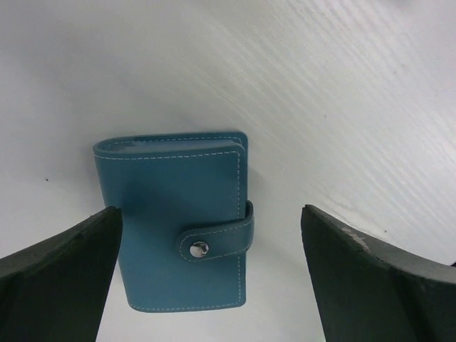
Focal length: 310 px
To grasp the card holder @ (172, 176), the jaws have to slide left.
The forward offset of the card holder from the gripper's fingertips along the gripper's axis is 1.0 centimeters.
